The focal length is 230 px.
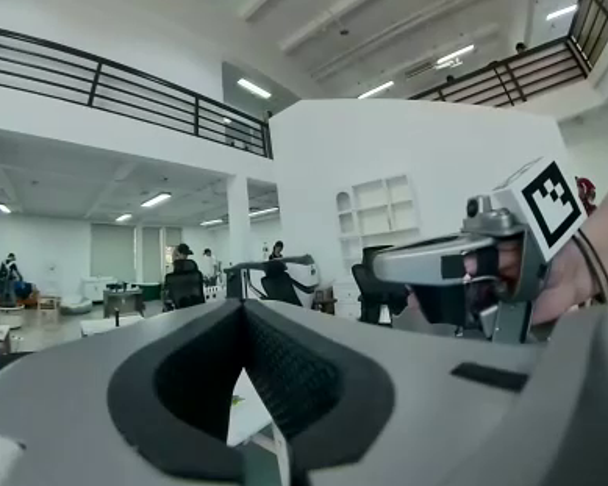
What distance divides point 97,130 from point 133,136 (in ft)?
1.386

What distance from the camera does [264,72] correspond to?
4.394 m

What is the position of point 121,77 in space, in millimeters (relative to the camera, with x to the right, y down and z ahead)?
(-2303, -2107, 1941)

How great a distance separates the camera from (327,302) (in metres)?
2.682

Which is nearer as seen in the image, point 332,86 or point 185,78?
point 185,78

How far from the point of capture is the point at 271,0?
3488 millimetres

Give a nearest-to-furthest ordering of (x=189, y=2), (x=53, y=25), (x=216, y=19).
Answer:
1. (x=53, y=25)
2. (x=189, y=2)
3. (x=216, y=19)

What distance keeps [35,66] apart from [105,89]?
93.8 cm

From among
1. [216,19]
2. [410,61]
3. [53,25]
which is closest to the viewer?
[53,25]

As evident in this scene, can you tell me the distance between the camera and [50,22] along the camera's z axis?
0.978m

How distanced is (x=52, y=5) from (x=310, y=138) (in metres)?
4.478

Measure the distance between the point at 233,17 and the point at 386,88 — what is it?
5031 mm

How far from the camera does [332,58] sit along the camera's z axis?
553.5 cm

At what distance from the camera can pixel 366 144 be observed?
122.61 inches

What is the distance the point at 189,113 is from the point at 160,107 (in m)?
0.478

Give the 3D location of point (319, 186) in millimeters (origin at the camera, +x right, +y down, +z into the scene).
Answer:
(251, -822, 3512)

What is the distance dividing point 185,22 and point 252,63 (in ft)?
5.614

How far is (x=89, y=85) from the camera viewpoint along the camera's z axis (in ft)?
5.289

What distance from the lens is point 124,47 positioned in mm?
1943

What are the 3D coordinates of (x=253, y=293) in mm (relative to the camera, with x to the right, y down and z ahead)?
(-531, 566, 2622)

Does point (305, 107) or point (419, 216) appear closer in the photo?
point (419, 216)

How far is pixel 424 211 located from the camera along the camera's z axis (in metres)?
2.800

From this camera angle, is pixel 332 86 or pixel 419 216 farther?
pixel 332 86
